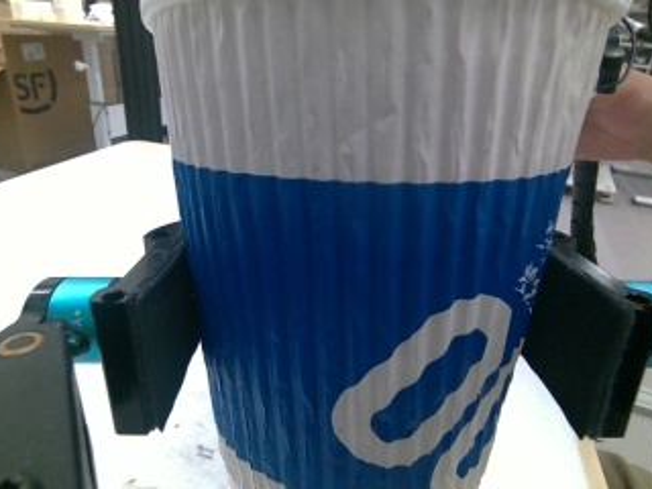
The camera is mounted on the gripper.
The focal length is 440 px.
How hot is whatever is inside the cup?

I can't tell from a photo.

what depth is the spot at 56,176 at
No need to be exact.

0.49 m

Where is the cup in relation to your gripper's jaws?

The cup is between the two black jaws of my gripper.

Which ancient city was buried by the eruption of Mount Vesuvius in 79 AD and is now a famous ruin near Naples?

Pompeii was buried by that eruption.

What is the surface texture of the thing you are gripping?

It has a ribbed surface with ridges running up and down.

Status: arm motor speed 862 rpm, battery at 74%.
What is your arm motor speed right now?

My arm motor speed is 862 rpm.

